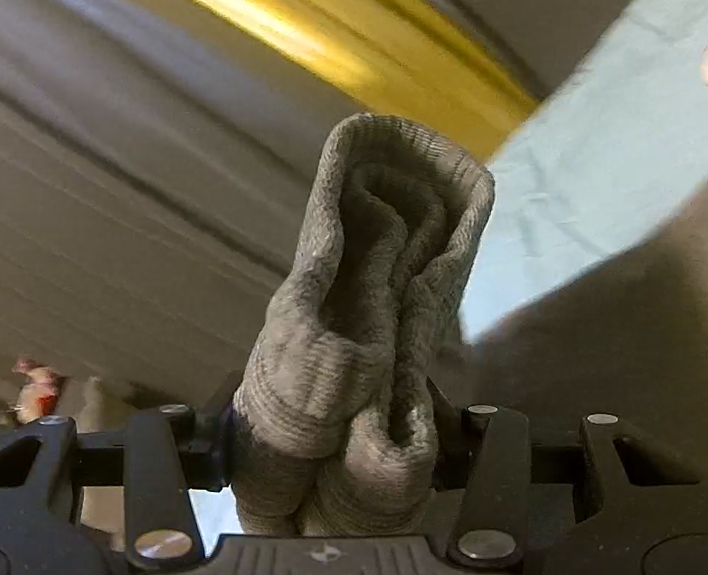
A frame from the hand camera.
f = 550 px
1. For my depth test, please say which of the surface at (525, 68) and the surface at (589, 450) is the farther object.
That's the surface at (525, 68).
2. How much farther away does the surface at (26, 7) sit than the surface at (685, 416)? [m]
0.756 meters farther.
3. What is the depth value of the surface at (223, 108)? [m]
1.172 meters, roughly.
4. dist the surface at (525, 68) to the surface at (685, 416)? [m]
Around 1.095 meters, point to point.
